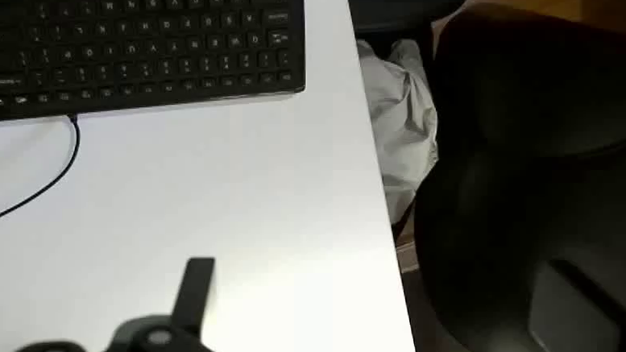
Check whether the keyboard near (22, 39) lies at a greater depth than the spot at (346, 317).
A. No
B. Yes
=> A
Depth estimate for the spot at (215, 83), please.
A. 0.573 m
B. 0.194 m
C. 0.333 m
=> A
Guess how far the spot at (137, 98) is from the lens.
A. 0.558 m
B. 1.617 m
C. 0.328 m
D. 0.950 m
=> A
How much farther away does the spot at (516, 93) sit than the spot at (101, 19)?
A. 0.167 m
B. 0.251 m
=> B
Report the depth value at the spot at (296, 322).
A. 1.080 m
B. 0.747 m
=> B
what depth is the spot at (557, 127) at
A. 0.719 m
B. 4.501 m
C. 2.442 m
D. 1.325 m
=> A
